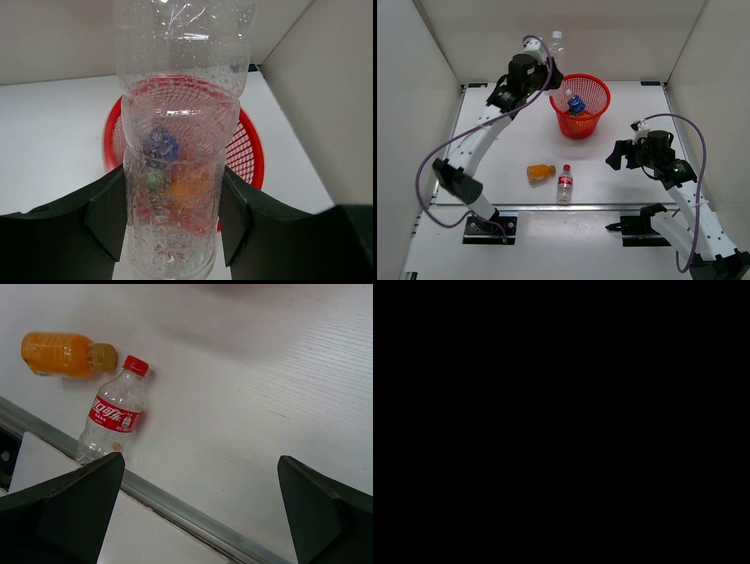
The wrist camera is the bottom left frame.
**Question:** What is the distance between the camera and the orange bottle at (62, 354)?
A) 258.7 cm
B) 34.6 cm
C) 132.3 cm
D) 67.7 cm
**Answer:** B

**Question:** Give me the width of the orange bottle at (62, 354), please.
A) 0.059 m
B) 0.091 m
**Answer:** A

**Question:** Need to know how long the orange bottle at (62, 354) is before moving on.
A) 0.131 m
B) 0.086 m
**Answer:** A

